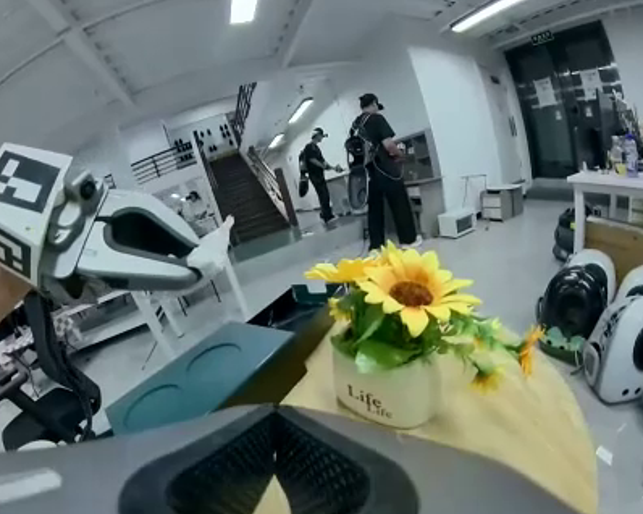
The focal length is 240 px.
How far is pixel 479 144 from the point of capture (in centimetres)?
286.8

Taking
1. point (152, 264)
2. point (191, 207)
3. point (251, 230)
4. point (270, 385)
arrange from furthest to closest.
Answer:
point (251, 230) > point (191, 207) > point (270, 385) > point (152, 264)

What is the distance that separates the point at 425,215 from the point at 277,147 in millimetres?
3505

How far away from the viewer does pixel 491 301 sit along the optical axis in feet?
4.884

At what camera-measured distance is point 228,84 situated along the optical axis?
2.749 m

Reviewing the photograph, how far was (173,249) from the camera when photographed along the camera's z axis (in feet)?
0.692

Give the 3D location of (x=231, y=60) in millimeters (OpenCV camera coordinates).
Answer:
(-1052, -2612, 2630)

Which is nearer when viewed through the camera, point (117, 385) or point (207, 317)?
point (117, 385)

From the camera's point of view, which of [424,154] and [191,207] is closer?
[424,154]

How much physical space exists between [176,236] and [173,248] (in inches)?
0.60

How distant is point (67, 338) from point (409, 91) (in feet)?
16.732

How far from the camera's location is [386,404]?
0.685ft

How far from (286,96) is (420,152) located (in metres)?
3.146

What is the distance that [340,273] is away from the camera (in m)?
0.239

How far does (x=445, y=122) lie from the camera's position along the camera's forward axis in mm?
2693

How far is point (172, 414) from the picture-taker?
0.638ft

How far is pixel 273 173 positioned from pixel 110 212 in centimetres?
525.3

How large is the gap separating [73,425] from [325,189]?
13.494ft

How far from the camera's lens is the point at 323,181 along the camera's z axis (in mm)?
4039

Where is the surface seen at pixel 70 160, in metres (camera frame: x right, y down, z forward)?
(-0.204, -0.089, 0.134)

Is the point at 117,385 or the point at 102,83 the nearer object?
the point at 117,385

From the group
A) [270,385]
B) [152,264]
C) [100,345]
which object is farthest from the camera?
[100,345]

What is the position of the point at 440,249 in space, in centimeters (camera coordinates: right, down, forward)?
(125.8, -9.1, 253.7)
